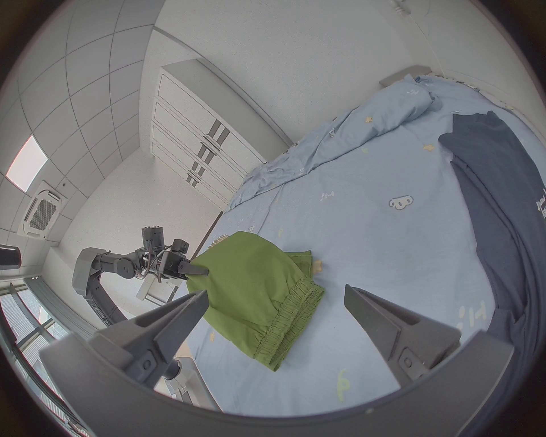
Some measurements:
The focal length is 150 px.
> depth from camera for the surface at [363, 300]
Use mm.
About 66 mm
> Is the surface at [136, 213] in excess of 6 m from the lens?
No
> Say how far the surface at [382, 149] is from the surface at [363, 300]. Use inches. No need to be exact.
About 20 in
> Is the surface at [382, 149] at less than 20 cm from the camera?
No
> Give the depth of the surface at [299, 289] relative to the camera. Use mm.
About 248 mm
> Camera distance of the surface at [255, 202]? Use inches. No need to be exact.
About 37 in
